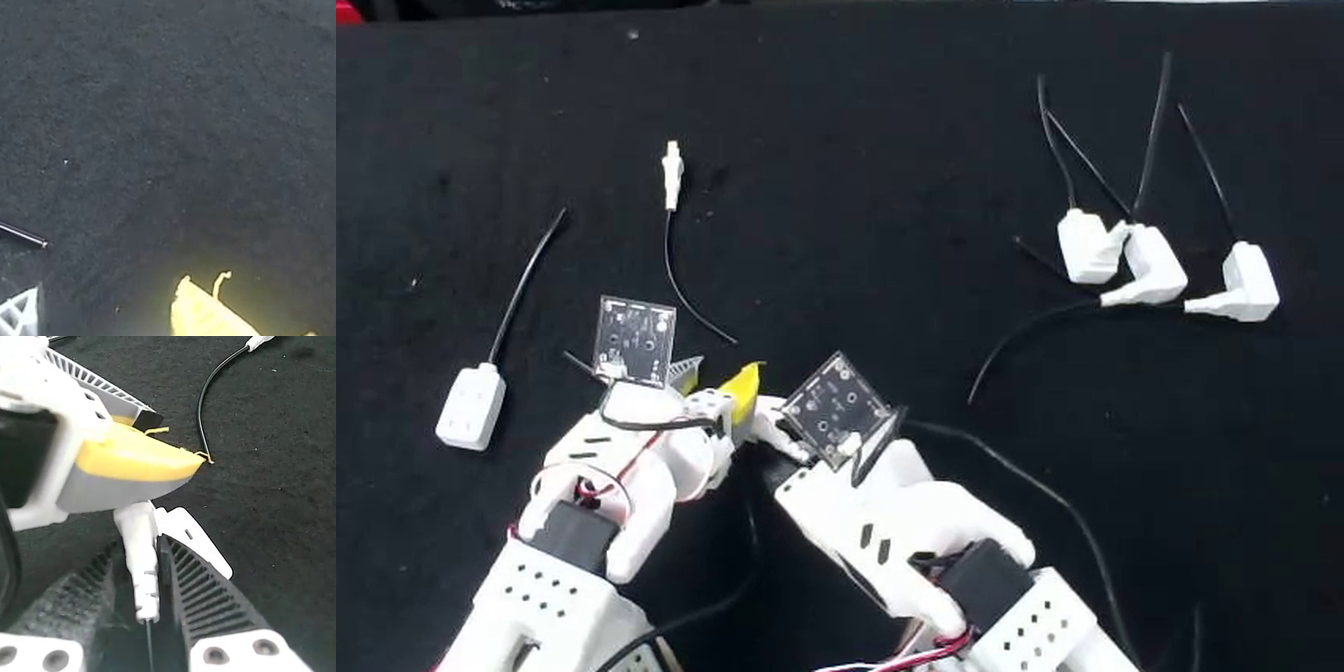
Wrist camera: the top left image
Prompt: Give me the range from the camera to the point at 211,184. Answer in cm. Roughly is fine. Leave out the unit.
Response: 22

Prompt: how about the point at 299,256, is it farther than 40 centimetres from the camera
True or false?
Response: false

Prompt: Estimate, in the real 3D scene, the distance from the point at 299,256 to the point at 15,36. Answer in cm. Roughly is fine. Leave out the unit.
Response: 14

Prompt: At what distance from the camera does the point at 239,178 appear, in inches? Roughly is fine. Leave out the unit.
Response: 9

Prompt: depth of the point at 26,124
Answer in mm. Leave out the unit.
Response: 215

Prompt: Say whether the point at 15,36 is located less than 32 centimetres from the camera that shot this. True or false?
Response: true

